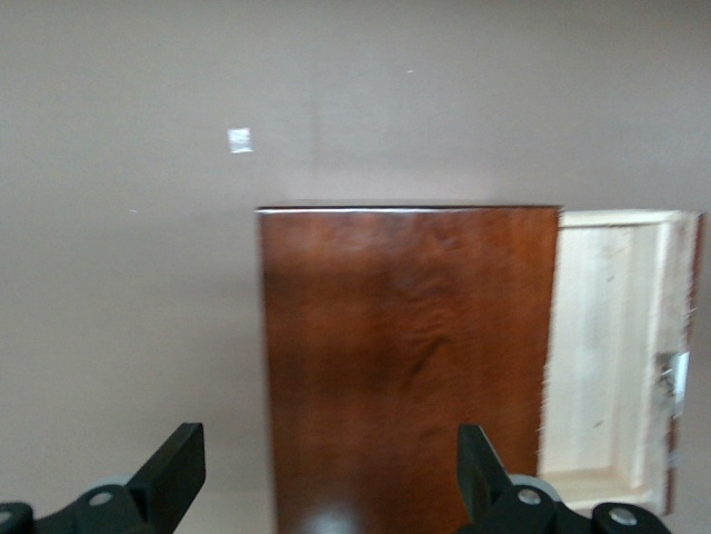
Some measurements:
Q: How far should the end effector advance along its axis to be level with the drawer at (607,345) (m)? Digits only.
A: 0.322
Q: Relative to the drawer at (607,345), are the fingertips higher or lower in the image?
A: Lower
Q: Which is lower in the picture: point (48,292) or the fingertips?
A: The fingertips
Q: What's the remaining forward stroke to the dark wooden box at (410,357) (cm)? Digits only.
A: 21.4
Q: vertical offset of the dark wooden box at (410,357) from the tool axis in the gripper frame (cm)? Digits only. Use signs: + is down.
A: 3.2
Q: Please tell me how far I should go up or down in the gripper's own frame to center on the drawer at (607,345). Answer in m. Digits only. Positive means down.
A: 0.050
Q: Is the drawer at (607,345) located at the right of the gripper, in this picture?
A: Yes
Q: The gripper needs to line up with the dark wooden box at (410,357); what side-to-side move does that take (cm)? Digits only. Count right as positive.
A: 5.5
